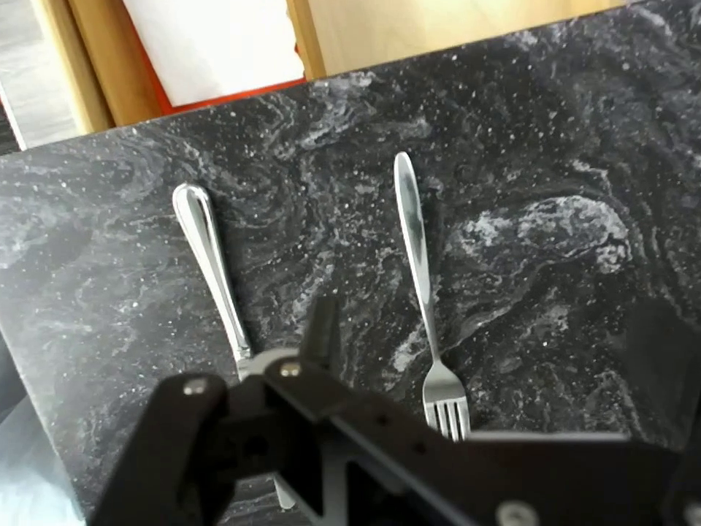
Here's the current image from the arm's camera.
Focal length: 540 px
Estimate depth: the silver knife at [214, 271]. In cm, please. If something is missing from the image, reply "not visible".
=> 32.6 cm
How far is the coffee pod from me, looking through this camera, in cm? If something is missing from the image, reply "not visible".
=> not visible
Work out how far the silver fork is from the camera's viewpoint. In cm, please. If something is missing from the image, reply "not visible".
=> 31.3 cm
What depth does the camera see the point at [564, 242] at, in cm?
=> 29.8 cm
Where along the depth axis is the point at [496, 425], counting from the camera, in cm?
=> 33.5 cm
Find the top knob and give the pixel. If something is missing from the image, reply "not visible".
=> not visible
